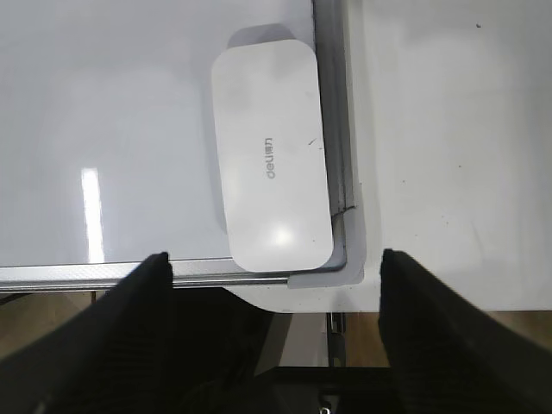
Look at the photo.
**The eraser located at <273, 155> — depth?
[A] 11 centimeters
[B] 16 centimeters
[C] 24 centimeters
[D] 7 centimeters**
C

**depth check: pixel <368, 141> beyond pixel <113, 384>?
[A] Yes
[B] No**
A

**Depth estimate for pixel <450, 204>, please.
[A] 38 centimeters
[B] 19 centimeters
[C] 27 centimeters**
C

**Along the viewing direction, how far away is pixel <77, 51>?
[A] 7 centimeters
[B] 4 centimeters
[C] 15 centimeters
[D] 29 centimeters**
D

